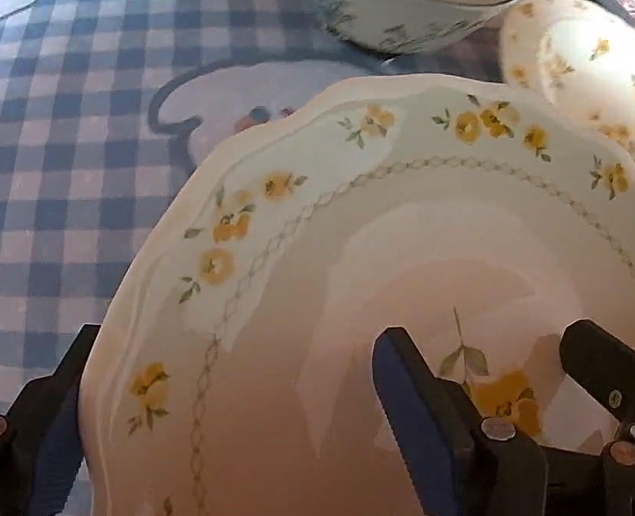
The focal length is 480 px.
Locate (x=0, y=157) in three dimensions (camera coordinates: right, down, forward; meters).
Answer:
(-0.142, -0.043, 0.175)

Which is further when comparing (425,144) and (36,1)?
(36,1)

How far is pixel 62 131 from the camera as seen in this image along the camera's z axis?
186mm

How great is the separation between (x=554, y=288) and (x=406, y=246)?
5.8 centimetres

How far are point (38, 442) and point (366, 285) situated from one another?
0.094m

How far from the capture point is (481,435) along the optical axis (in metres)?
0.078

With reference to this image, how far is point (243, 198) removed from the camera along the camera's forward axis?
114 mm

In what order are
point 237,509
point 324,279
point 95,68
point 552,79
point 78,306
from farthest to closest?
point 552,79 → point 95,68 → point 78,306 → point 324,279 → point 237,509

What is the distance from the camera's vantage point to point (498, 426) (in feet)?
0.265

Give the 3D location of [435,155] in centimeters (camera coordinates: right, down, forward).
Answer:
(3.7, -3.1, 14.3)

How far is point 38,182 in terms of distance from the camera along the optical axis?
0.577 ft

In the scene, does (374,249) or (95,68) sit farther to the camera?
(95,68)

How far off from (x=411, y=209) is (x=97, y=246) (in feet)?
0.392

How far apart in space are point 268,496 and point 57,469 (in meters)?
0.056

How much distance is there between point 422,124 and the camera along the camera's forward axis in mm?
137

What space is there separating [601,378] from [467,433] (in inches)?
2.75

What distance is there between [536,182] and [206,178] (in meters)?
0.111

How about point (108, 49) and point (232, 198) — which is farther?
point (108, 49)

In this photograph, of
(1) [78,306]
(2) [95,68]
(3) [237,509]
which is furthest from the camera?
(2) [95,68]

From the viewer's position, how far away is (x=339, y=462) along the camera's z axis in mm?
118

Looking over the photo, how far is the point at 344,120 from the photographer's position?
12.6 centimetres

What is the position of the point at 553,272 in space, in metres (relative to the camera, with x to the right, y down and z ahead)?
(0.082, 0.007, 0.150)

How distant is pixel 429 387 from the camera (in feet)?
0.308
